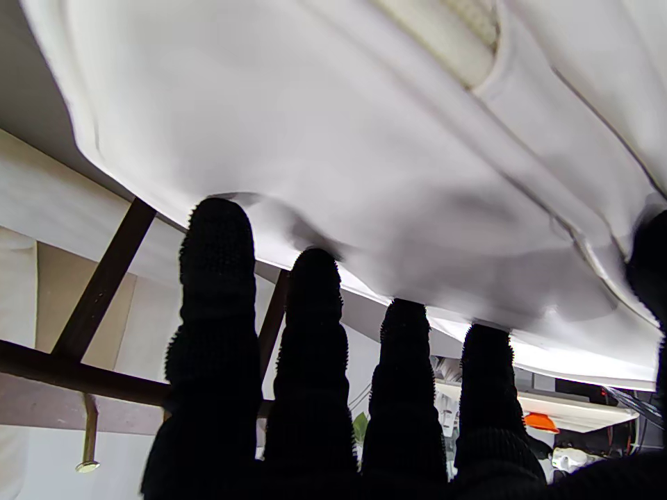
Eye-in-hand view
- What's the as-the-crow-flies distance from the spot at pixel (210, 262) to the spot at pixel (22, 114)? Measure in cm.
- about 30.4 centimeters
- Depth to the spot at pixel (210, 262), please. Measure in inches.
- about 3.2 inches
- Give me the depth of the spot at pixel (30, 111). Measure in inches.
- about 11.0 inches
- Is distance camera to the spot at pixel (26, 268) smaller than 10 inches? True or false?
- false
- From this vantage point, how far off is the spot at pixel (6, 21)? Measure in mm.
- about 202 millimeters
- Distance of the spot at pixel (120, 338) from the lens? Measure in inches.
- about 17.0 inches
